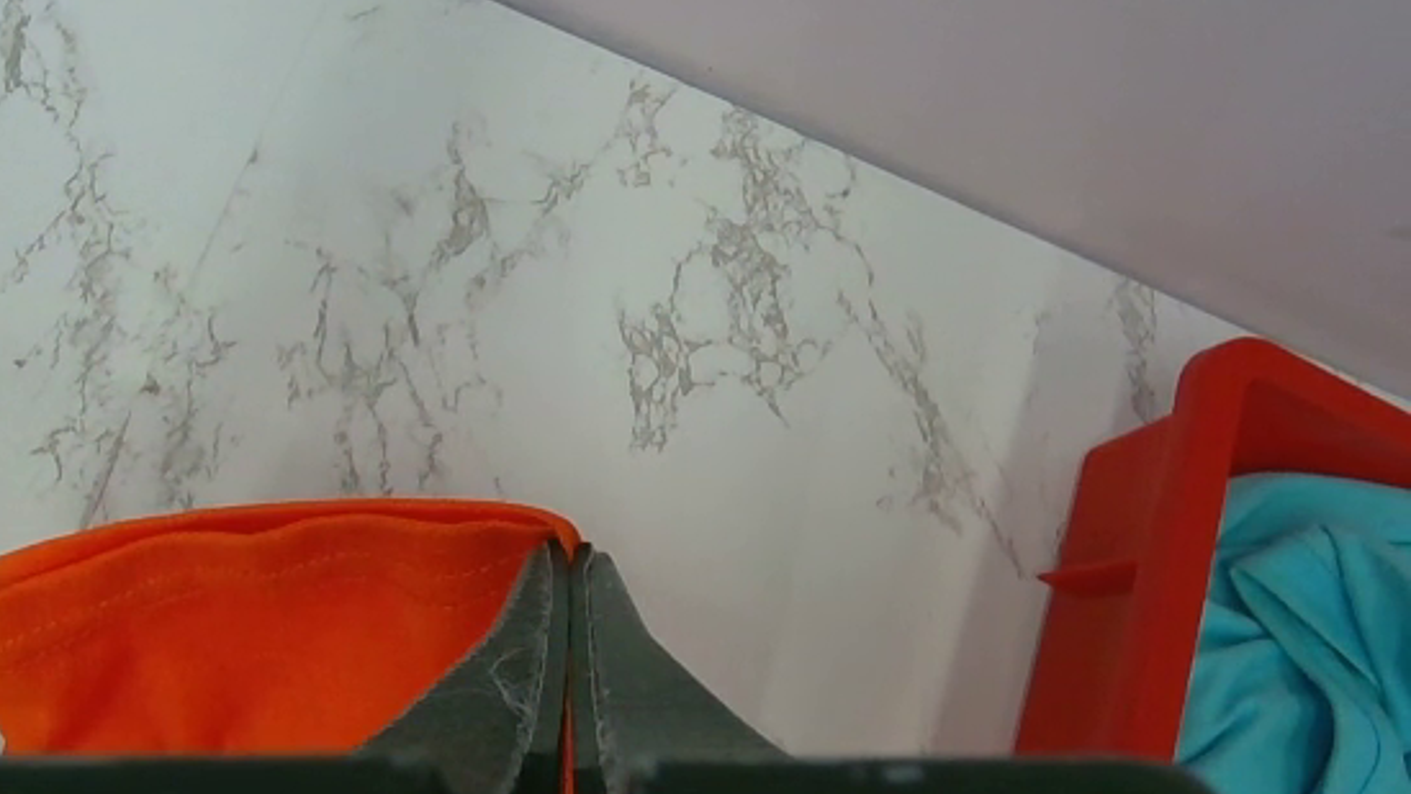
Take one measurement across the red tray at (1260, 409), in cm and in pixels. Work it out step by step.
True size ≈ 14.6 cm
Edge pixels: (1018, 734), (1332, 376)
Apparent size = sqrt((1332 - 1018)^2 + (734 - 376)^2) = 476 px
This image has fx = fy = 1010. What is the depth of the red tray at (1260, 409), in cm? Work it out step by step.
Distance = focal length * true size / apparent size = 1010 * 14.6 / 476 = 31.0 cm
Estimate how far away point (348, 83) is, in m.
0.337
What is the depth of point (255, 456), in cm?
30.1
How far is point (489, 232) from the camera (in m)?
0.336
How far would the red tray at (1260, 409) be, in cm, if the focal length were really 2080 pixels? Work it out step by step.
Distance = focal length * true size / apparent size = 2080 * 14.6 / 476 = 63.8 cm
